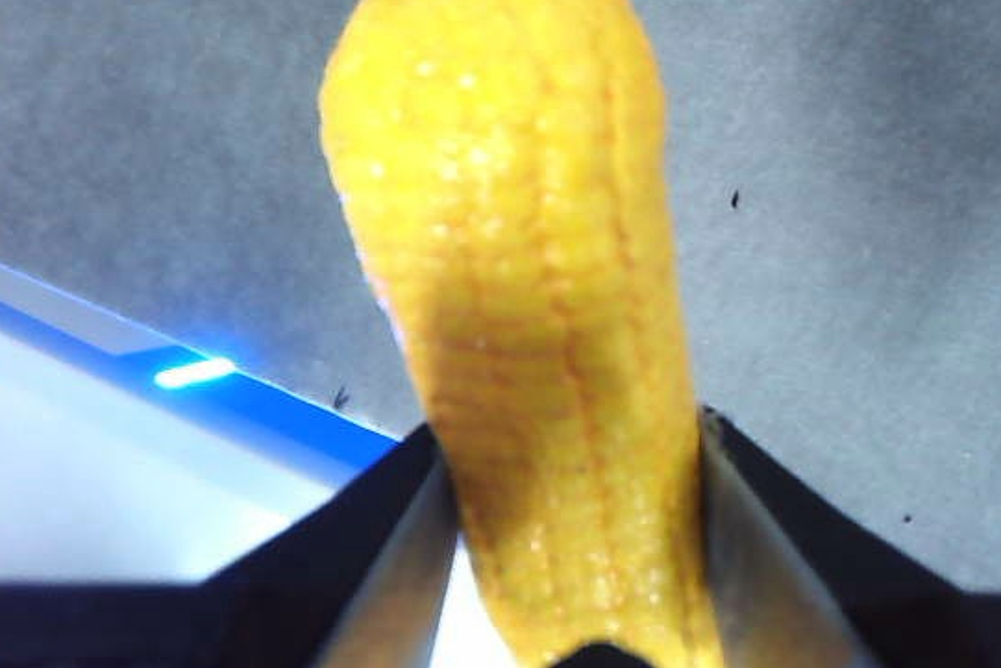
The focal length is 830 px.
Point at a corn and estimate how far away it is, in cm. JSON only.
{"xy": [494, 106], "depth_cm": 9.7}
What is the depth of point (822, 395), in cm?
29.3
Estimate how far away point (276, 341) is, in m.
0.32
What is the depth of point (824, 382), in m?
0.29
